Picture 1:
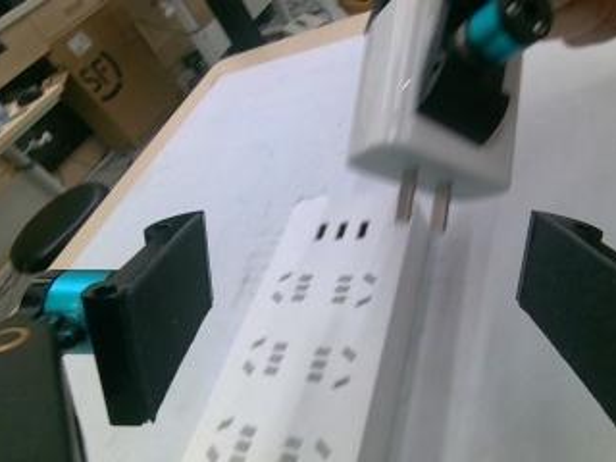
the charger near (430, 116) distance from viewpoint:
17.1 cm
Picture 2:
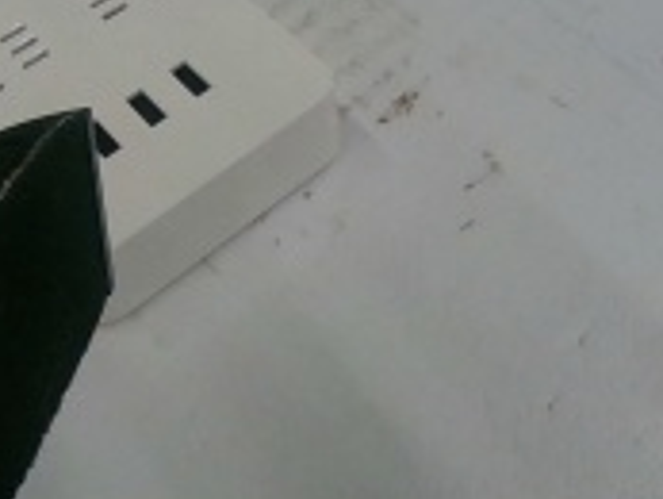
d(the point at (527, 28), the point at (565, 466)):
13.5 cm
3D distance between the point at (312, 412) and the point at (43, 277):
11.6 cm
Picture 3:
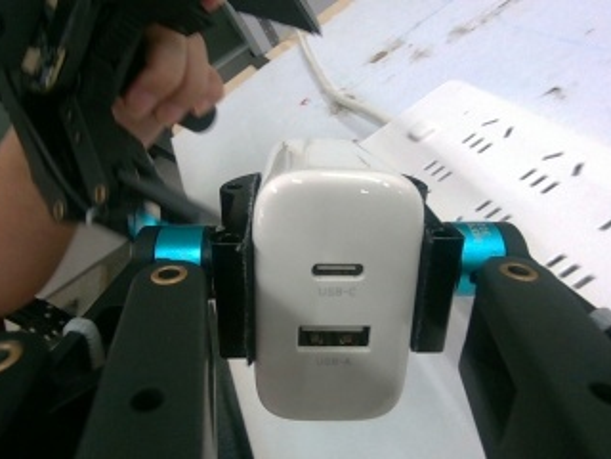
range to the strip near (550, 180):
19.1 cm
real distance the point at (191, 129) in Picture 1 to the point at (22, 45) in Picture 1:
212.7 cm
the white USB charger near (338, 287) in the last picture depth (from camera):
8.9 cm
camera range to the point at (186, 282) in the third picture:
7.3 cm
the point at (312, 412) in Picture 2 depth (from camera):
20.1 cm
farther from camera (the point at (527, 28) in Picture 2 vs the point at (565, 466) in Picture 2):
the point at (527, 28) in Picture 2
